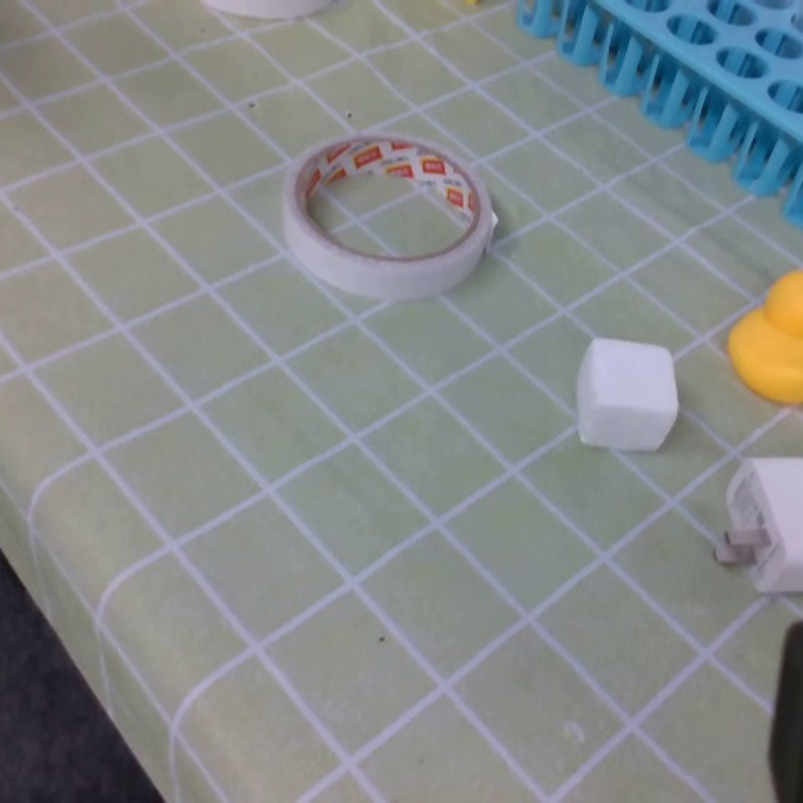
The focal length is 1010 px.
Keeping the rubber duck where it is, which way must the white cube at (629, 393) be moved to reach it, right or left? Right
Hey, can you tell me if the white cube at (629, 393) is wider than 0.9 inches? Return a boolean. True
